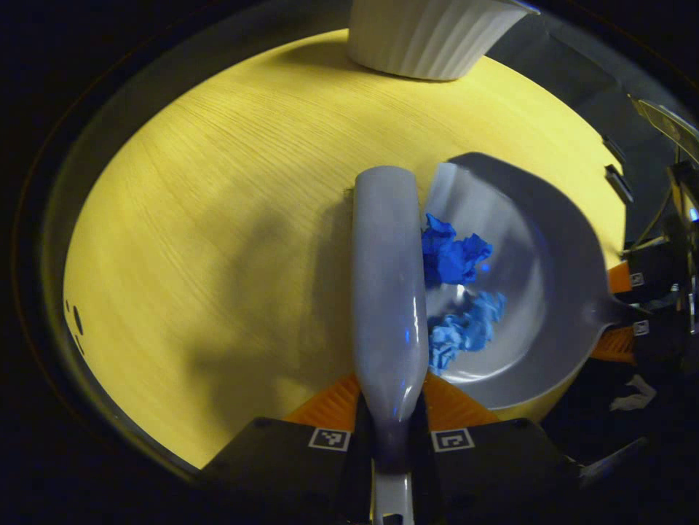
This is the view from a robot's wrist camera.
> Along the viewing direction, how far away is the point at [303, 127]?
~17.7 centimetres
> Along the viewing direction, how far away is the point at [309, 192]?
~16.7 centimetres
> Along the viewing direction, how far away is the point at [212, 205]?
~16.6 centimetres
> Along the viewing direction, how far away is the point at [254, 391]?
~14.6 centimetres
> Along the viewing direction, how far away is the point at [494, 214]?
~16.2 centimetres
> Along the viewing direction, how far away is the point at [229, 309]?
~15.3 centimetres
